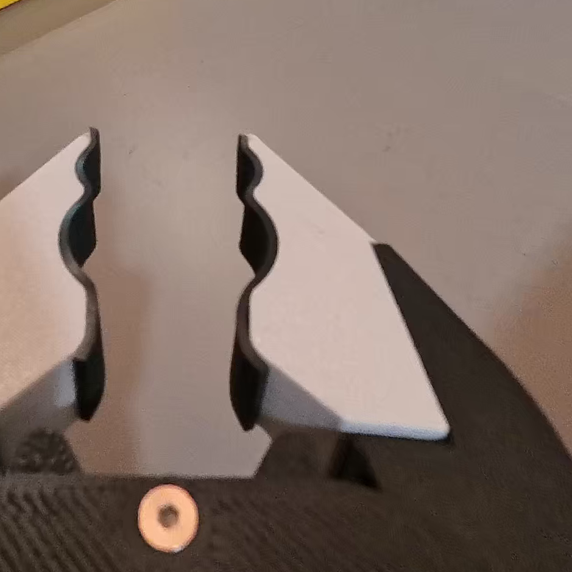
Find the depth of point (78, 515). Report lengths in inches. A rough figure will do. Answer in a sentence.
The camera sees point (78, 515) at a depth of 2 in.

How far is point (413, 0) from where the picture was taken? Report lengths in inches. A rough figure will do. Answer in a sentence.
The distance between the camera and point (413, 0) comes out to 14 in.

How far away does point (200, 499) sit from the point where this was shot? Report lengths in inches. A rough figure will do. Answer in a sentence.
Point (200, 499) sits 2 in from the camera.

